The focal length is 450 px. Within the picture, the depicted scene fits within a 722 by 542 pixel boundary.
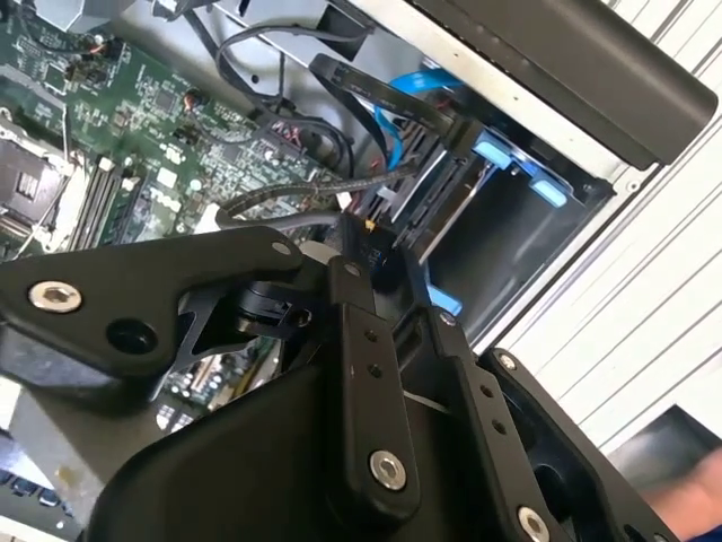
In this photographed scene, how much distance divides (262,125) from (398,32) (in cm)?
18.7

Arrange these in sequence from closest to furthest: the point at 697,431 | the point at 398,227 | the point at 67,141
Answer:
the point at 398,227, the point at 67,141, the point at 697,431

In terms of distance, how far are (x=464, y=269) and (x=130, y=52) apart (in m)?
0.278

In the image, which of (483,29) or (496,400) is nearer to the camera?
(496,400)

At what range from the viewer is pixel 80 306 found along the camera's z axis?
2.72 inches

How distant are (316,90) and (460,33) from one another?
18.0 cm

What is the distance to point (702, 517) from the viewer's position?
0.566 m

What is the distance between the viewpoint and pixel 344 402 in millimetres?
74

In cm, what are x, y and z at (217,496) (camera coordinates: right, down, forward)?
(-1.9, 3.0, 5.8)

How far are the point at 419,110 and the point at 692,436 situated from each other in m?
0.783

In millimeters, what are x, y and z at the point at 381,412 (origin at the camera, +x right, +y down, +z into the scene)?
(4, 24, 76)

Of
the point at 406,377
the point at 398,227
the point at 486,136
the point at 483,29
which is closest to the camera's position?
the point at 406,377

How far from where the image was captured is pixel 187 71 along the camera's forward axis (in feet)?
1.069

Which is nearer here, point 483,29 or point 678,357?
point 483,29

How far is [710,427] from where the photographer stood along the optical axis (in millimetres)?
583

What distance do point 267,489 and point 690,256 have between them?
16.45 inches

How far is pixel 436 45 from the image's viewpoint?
0.164 m

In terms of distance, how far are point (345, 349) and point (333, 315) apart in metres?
0.014

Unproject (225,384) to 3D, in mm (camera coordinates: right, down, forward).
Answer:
(-128, 110, 426)

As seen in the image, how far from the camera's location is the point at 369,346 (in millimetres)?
91

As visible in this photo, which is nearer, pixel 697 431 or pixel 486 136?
pixel 486 136

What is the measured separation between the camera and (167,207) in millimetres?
361

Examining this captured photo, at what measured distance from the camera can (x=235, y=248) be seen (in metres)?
0.102
